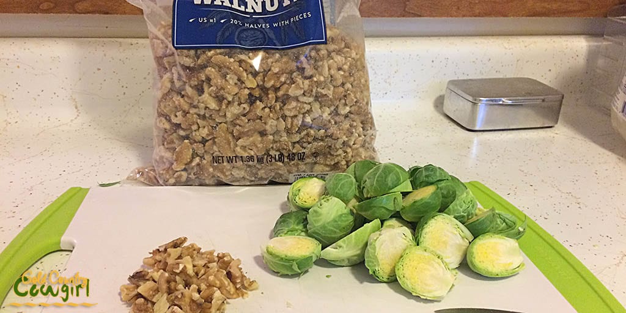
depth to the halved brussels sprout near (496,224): 510 mm.
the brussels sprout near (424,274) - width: 41 mm.
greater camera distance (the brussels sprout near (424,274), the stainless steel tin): The stainless steel tin.
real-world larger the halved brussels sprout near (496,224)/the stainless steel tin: The stainless steel tin.
